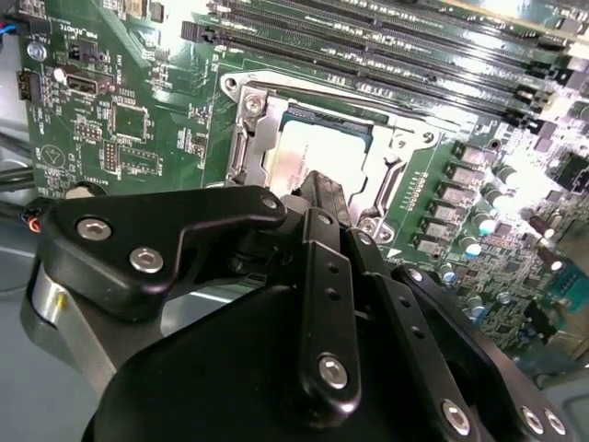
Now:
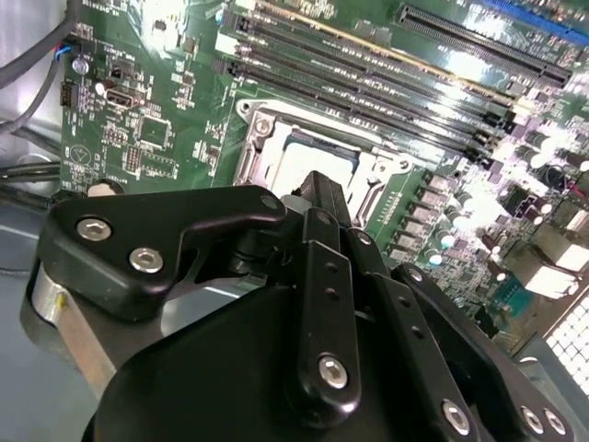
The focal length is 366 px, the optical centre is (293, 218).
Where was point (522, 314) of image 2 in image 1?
[585, 308]
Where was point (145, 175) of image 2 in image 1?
[127, 173]
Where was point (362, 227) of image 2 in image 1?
[380, 218]
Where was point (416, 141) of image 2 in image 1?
[442, 106]
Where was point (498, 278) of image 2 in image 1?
[552, 267]
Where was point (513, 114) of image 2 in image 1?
[568, 58]
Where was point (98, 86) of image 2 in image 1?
[56, 72]
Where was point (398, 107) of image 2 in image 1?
[417, 65]
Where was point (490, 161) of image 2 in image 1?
[540, 123]
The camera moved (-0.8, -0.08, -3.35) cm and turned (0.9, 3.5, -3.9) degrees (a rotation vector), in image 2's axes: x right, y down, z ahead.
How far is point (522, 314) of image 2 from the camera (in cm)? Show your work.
Match in image 1: (585, 308)
Lens distortion: small
Corrected for the turn = (585, 308) rotated by (-0.9, -3.5, 3.9) degrees = (545, 328)
Shift in x = 545 - 522 = 23 px
Pixels from centre = 545 - 293 = 252 px
Depth = (focal length * move right - pixels from centre * move ahead) / shift = (366 * (-0.8) - 252 * (-3.35)) / 23 = (-292.8 - (-844.2)) / 23 = 551.4 / 23 = 24.0 cm
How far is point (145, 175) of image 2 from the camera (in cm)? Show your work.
Match in image 1: (127, 173)
Lens distortion: small
Corrected for the turn = (127, 173) rotated by (-0.9, -3.5, 3.9) degrees = (103, 165)
Shift in x = 103 - 145 = -42 px
Pixels from centre = 103 - 293 = -190 px
Depth = (focal length * move right - pixels from centre * move ahead) / shift = (366 * (-0.8) - (-190) * (-3.35)) / (-42) = (-292.8 - 636.5) / (-42) = -929.3 / (-42) = 22.1 cm
